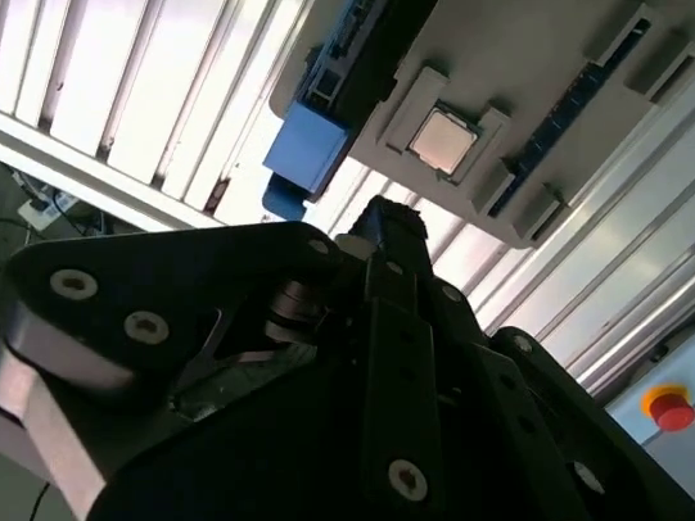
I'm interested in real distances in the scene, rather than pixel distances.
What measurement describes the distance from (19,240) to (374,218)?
59.37 inches

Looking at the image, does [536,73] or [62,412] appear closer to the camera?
[62,412]

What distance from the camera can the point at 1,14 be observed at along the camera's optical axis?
0.310 m

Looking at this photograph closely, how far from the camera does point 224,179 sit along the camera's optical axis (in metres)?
0.363

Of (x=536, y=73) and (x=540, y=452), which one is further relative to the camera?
(x=536, y=73)

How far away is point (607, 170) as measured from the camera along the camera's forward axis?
0.341m

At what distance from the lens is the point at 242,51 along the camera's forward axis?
1.029ft

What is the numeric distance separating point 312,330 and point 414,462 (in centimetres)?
4.9

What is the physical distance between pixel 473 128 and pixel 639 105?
10.5 cm

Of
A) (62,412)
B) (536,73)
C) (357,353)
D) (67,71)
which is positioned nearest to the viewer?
(62,412)

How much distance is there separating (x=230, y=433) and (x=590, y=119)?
0.319 m

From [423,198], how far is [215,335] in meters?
0.281

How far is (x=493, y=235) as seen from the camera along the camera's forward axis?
362 mm

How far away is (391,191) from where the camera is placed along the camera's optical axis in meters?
0.357

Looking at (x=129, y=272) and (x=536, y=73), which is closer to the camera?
(x=129, y=272)

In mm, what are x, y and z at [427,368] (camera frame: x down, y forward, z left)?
(19, 87, -14)

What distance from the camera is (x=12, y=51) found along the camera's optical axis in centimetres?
32.0

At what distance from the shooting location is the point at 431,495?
0.064 metres

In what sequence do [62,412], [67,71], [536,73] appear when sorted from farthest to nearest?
[67,71] → [536,73] → [62,412]

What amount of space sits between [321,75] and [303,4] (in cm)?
15.9

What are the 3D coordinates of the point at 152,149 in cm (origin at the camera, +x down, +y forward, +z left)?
(-7.6, 34.9, 13.3)

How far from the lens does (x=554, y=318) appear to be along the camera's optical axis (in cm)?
40.9

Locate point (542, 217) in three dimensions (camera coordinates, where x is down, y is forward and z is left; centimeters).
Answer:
(-2.8, 32.8, -12.7)
